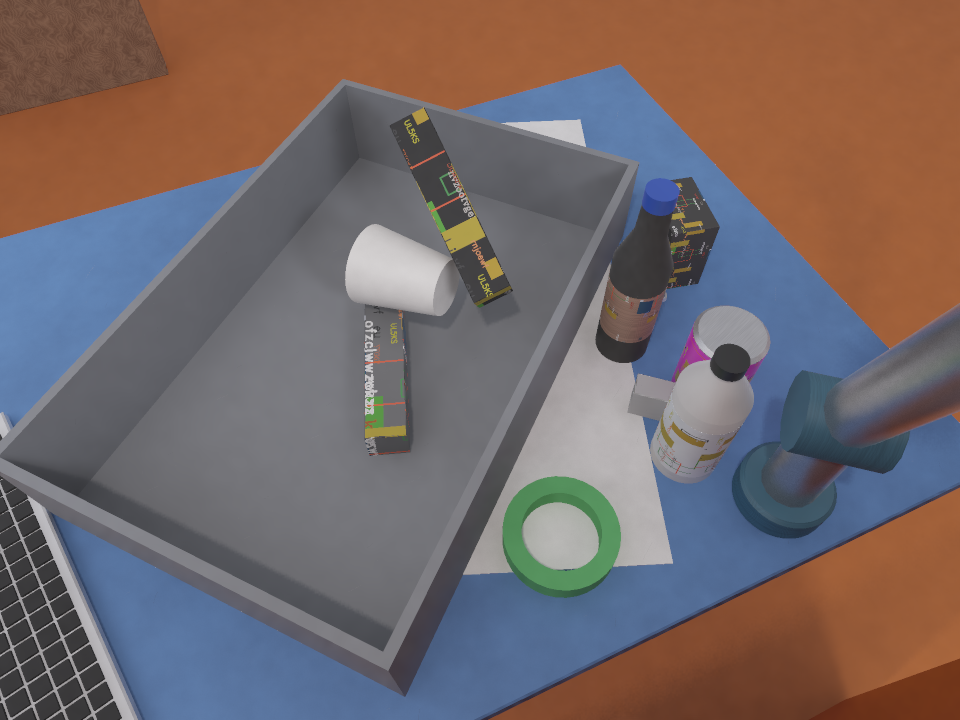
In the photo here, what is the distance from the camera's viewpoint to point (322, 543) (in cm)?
66.9

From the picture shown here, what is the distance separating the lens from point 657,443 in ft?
2.275

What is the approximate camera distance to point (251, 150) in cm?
197.0

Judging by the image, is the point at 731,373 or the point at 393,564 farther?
the point at 393,564

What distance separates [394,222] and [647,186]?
39.9cm

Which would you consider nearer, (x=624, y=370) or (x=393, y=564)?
(x=393, y=564)

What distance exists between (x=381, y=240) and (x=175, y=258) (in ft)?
0.711

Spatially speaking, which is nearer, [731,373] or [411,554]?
[731,373]

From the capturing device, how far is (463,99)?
2.091 meters

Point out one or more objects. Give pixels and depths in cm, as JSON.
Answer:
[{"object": "box", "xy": [451, 208], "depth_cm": 69.1}]

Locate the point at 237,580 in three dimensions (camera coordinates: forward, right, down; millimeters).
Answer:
(533, -188, 171)

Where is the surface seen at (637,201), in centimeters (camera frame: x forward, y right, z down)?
(93.3, 21.3, -21.5)

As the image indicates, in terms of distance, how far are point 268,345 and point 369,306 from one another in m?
0.130

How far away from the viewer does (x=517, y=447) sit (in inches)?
27.27

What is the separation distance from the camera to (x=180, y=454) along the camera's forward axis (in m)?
0.725

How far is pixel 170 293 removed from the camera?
28.48 inches

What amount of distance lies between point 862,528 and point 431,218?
612mm

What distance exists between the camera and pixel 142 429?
74.2cm
